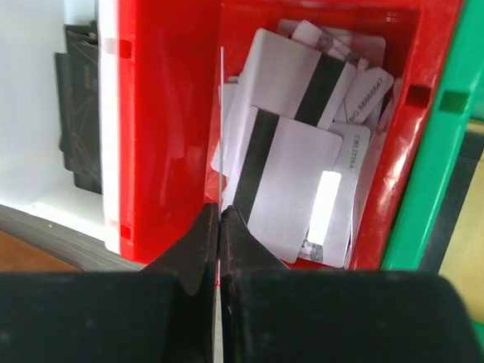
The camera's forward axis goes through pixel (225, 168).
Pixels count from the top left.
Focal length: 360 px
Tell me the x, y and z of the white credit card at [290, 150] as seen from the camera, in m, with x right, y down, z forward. [0.035, -0.009, 0.196]
